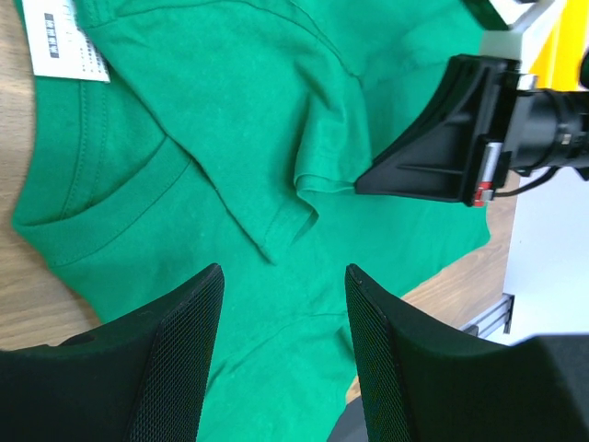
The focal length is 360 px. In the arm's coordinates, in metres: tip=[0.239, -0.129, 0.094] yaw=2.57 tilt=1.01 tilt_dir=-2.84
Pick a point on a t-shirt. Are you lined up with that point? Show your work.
T-shirt: at (222, 149)
Going straight down, the gripper lands at: (184, 237)
Offset right in the picture ~ 0.027 m
Offset up in the picture ~ 0.049 m
Picture right, in the arm's axes = (cos(yaw), sin(yaw)) = (cos(2.57), sin(2.57)) = (-0.841, 0.541)
Picture up, in the arm's axes = (-sin(yaw), cos(yaw)) = (-0.541, -0.841)
Move = offset right * picture right + offset up * picture up = 0.027 * (-0.841, 0.541) + 0.049 * (-0.541, -0.841) = (-0.049, -0.027) m
New position = tip + move = (0.239, -0.129) + (-0.049, -0.027) = (0.190, -0.156) m
Distance to move = sqrt((-0.049)**2 + (-0.027)**2) = 0.056 m
Lined up (within 0.02 m)? 0.056 >= 0.02, so no
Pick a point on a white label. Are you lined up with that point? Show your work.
White label: at (62, 51)
Going straight down, the gripper lands at: (184, 237)
Offset right in the picture ~ -0.054 m
Offset up in the picture ~ 0.088 m
Picture right, in the arm's axes = (cos(yaw), sin(yaw)) = (cos(2.57), sin(2.57)) = (-0.841, 0.541)
Picture up, in the arm's axes = (-sin(yaw), cos(yaw)) = (-0.541, -0.841)
Move = offset right * picture right + offset up * picture up = -0.054 * (-0.841, 0.541) + 0.088 * (-0.541, -0.841) = (-0.002, -0.103) m
New position = tip + move = (0.239, -0.129) + (-0.002, -0.103) = (0.237, -0.232) m
Distance to move = sqrt((-0.002)**2 + (-0.103)**2) = 0.103 m
Lined up (within 0.02 m)? 0.103 >= 0.02, so no
